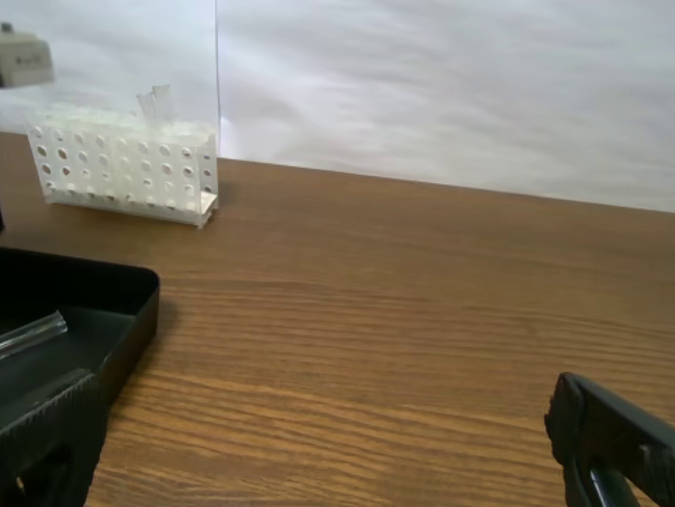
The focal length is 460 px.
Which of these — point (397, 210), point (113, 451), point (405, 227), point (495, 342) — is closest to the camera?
point (113, 451)

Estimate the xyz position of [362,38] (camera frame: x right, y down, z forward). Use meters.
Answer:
(0.029, -0.255, 0.549)

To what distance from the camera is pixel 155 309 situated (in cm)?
32.7

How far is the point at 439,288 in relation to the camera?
17.37 inches

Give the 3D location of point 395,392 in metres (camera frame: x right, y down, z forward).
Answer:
(0.042, 0.099, 0.330)

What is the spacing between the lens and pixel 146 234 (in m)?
0.46

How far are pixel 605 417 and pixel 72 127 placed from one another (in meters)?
0.51

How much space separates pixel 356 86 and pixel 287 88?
0.09 metres

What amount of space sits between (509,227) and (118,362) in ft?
1.48

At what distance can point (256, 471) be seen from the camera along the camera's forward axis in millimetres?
268

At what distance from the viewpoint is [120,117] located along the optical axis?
1.540 ft

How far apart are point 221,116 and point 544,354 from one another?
0.48m

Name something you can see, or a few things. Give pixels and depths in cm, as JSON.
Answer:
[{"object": "pale wall", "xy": [511, 85], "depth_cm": 56.9}, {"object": "tray", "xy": [124, 302], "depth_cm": 35.0}, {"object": "rack", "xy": [124, 169], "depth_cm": 46.5}]

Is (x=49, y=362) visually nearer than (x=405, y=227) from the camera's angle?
Yes

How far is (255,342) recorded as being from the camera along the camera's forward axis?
1.160 feet

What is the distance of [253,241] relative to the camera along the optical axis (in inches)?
18.67

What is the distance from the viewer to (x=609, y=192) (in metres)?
0.64

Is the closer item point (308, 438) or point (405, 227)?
point (308, 438)
